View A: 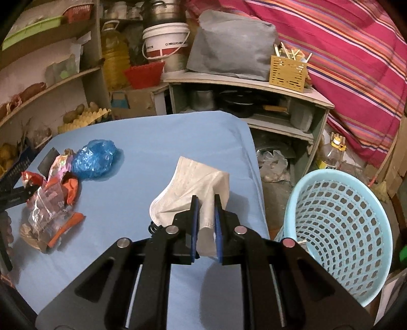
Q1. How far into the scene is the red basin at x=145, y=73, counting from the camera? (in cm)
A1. Roughly 65.4 centimeters.

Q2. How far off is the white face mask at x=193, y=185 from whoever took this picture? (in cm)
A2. Roughly 14.2 centimeters.

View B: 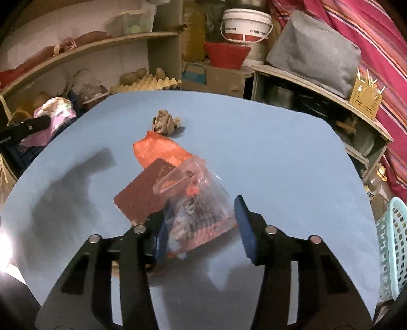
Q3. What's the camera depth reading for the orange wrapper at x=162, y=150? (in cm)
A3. Roughly 23.5 centimeters.

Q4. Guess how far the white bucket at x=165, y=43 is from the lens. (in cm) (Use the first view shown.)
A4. Roughly 69.8 centimeters.

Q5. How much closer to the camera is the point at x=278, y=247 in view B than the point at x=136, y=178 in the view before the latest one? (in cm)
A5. 19.2 centimeters.

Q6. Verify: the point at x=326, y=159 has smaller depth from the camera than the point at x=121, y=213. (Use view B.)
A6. No.

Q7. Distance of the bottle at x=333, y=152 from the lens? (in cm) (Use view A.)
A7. Roughly 70.4 centimeters.

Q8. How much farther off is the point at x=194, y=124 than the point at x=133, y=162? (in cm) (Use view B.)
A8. Roughly 7.6 centimeters.

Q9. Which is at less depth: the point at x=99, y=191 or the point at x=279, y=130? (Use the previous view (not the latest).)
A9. The point at x=99, y=191.

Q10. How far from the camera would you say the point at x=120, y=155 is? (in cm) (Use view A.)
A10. Roughly 30.5 centimeters.

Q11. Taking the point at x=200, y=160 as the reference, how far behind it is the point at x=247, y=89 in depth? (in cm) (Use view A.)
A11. Roughly 44.4 centimeters.

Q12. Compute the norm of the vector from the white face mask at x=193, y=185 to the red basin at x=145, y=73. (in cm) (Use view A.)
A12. Roughly 74.1 centimeters.

